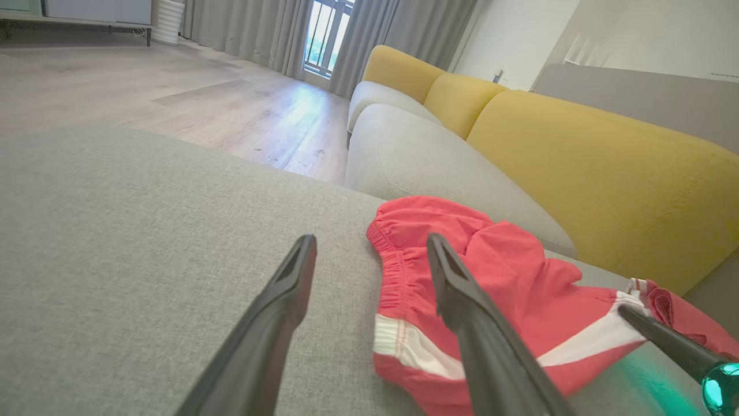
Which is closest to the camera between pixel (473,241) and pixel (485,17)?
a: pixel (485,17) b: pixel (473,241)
b
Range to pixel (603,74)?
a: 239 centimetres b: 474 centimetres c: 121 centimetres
c
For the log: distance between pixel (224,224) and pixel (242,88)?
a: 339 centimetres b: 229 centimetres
b
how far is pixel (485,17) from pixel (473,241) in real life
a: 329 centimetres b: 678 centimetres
a
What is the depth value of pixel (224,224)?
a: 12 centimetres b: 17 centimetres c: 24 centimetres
c
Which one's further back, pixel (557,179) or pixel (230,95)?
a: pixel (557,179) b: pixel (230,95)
b
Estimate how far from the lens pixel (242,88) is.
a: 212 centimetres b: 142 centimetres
a
